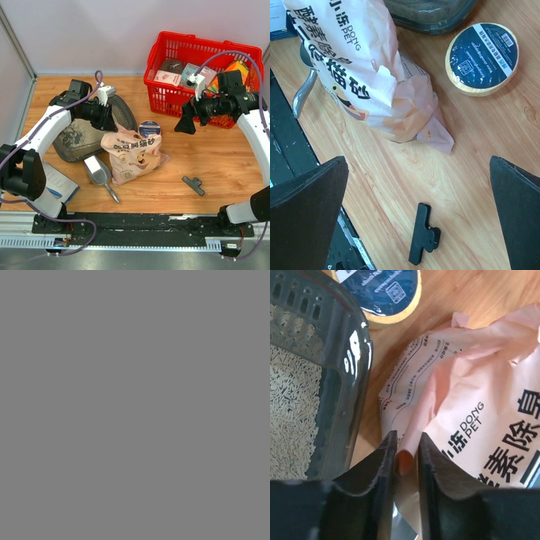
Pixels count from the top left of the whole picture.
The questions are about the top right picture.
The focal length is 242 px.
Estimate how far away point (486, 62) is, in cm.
34.6
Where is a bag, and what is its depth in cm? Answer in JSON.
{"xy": [351, 56], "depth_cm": 26.2}
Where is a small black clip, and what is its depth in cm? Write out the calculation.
Pixel: (424, 233)
Endpoints: (413, 233), (440, 237)
Apparent span = sqrt((440 - 413)^2 + (237 - 233)^2) = 27 px
Real span: about 4.6 cm
Distance from the camera = focal length * real span / apparent span = 242 * 4.6 / 27 = 41.2 cm
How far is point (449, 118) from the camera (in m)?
0.398
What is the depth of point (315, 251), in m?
0.105
